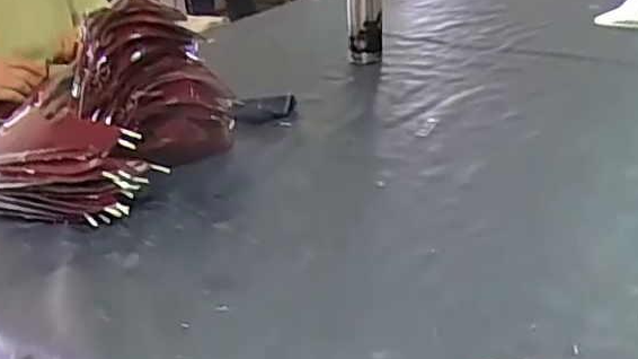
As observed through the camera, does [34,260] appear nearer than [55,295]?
No

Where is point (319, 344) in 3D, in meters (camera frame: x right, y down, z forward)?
(0.000, 0.142, 0.615)

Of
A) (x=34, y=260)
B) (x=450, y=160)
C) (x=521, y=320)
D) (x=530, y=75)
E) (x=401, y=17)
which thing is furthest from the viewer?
(x=401, y=17)

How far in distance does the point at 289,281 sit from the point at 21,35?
100.0cm

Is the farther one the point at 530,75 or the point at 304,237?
the point at 530,75

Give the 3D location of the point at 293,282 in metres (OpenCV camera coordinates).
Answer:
(-0.025, 0.101, 0.700)

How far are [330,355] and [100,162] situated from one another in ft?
1.24

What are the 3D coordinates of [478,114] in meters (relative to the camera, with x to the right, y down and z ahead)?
(0.233, -0.095, 1.057)

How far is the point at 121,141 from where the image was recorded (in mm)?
829

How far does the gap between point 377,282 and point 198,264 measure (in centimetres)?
18.9

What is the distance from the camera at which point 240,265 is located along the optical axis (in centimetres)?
73.9

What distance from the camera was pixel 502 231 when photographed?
74.6 centimetres

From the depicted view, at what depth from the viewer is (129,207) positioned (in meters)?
0.82

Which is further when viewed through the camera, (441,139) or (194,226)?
(441,139)

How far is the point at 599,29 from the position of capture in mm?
1382

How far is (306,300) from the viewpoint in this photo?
67.2 centimetres

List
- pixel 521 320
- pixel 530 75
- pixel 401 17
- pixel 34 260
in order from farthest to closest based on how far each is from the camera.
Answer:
pixel 401 17 > pixel 530 75 > pixel 34 260 > pixel 521 320

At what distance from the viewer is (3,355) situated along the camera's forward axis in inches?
25.40

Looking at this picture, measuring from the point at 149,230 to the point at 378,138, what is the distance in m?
0.36

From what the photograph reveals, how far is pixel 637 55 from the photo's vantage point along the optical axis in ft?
4.06

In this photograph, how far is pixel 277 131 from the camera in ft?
3.44

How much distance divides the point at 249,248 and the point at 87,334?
19.7 cm

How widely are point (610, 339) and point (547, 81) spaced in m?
0.64
